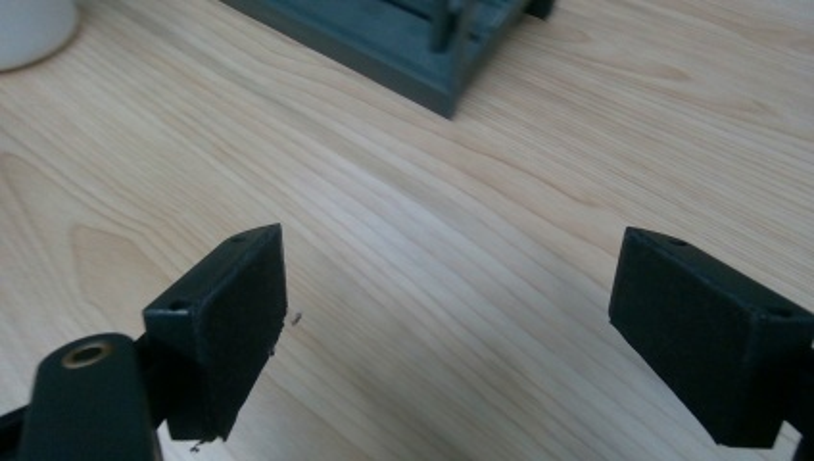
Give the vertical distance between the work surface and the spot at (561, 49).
0.0 inches
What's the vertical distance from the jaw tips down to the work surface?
1.2 inches
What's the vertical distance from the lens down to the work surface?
5.1 inches
